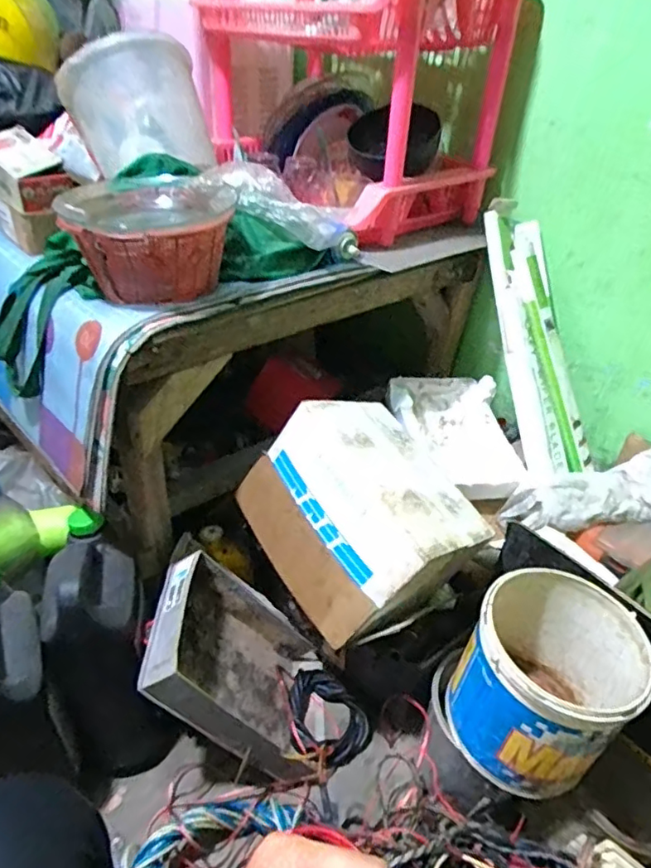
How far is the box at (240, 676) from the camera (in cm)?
82.2
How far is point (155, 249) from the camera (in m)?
0.65
